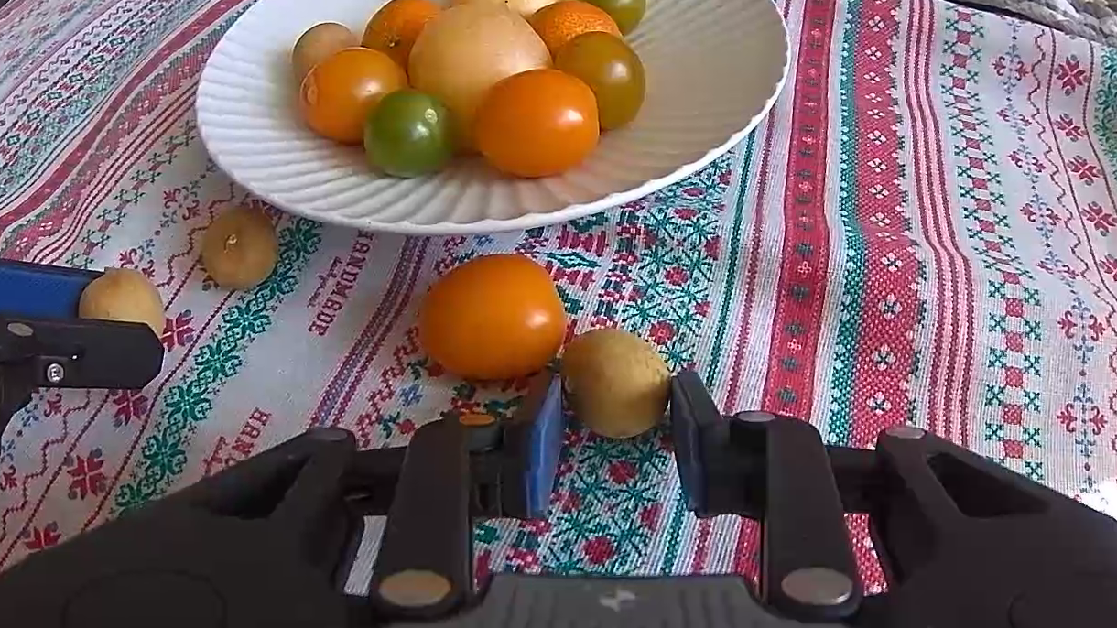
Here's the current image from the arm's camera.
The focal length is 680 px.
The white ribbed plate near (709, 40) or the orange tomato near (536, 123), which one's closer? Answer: the orange tomato
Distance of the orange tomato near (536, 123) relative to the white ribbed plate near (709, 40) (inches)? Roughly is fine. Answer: about 4 in
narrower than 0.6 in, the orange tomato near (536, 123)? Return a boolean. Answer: false
